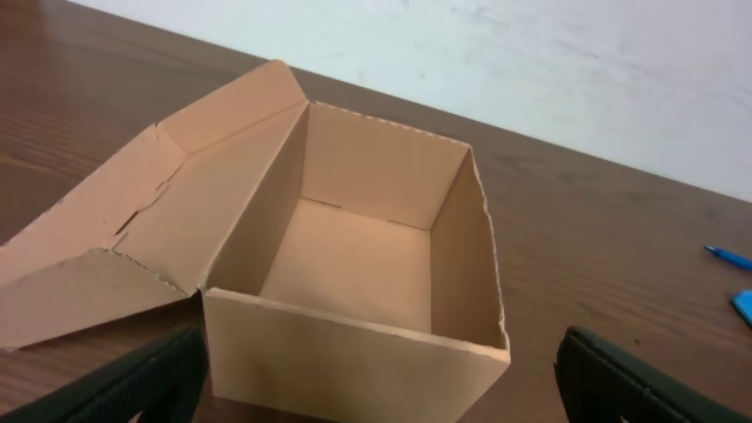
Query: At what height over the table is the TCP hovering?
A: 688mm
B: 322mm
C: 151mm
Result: C
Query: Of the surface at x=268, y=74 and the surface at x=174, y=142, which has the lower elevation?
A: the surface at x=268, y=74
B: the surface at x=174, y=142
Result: B
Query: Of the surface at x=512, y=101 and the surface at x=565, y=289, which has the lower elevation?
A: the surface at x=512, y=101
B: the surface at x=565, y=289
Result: B
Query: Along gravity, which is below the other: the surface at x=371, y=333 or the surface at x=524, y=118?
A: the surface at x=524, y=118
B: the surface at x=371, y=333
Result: A
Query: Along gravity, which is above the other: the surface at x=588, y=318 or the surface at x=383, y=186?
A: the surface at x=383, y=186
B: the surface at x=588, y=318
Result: A
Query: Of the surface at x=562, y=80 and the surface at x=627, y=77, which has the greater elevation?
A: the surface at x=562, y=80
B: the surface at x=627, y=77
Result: B
